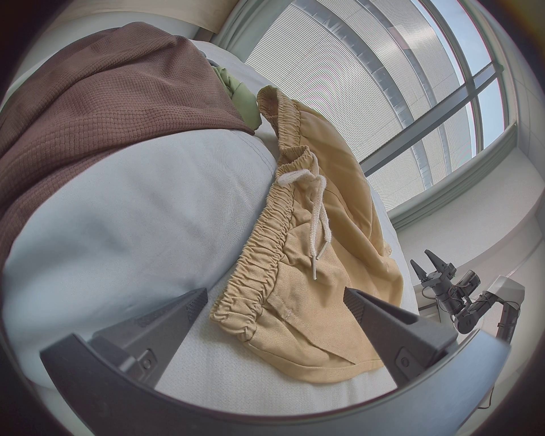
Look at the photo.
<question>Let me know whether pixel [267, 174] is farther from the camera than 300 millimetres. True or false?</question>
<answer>false</answer>
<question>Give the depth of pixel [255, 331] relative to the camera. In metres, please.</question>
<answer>0.076</answer>
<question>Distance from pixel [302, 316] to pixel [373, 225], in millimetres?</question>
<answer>209</answer>
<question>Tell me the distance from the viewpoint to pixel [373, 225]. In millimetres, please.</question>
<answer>228</answer>
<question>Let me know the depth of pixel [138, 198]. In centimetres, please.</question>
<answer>5.1</answer>
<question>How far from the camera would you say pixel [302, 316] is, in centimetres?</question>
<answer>10.3</answer>
